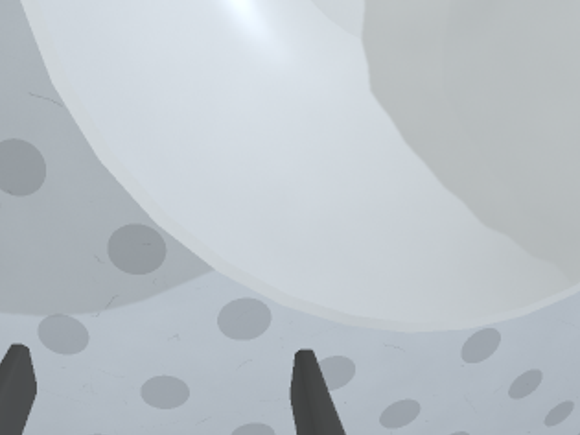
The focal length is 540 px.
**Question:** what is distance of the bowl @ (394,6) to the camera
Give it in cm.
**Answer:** approximately 15.3 cm

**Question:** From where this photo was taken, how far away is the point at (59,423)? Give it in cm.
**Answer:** approximately 21.2 cm

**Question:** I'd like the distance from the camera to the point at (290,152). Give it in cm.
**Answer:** approximately 14.4 cm

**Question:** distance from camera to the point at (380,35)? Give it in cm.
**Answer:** approximately 15.6 cm

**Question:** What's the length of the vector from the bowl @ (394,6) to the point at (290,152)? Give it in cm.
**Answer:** approximately 5.6 cm

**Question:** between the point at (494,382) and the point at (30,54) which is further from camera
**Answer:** the point at (494,382)

